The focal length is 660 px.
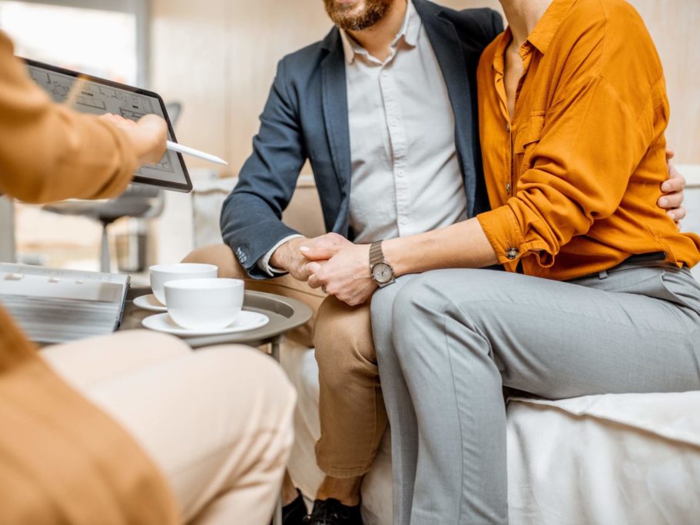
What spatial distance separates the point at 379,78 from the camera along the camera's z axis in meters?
1.52

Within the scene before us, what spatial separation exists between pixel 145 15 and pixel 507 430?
16.9 ft

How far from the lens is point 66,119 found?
54cm

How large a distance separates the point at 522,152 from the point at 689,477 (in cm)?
60

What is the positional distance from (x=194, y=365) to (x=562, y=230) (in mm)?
688

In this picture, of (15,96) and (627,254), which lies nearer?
(15,96)

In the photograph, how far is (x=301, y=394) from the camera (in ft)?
4.79

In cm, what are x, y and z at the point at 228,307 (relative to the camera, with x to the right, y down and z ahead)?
(-16, 6, 84)

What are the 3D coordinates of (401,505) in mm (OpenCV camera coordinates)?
(79, 372, 1019)

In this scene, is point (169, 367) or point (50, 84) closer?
point (169, 367)

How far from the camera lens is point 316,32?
115 inches

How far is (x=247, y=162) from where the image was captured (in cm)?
161

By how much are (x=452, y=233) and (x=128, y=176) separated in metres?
0.60

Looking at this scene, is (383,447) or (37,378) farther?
(383,447)

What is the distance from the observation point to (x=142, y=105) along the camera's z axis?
1022mm

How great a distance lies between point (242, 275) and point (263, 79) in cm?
220

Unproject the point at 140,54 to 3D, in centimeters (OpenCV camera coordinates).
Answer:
(-168, -166, 527)

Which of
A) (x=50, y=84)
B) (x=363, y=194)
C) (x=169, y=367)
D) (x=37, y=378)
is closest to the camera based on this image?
(x=37, y=378)

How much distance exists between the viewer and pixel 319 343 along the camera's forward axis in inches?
45.4

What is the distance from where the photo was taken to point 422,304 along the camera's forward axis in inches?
38.1

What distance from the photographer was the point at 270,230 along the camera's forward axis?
1.42 meters

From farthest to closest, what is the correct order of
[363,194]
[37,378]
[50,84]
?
1. [363,194]
2. [50,84]
3. [37,378]

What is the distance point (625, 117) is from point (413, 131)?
1.80ft
